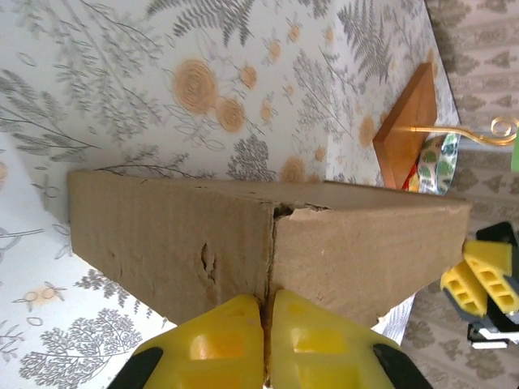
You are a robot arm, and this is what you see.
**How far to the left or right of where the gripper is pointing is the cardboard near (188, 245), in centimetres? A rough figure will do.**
I'd say 3 centimetres left.

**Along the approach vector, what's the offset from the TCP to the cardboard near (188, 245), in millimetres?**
27 millimetres ahead.

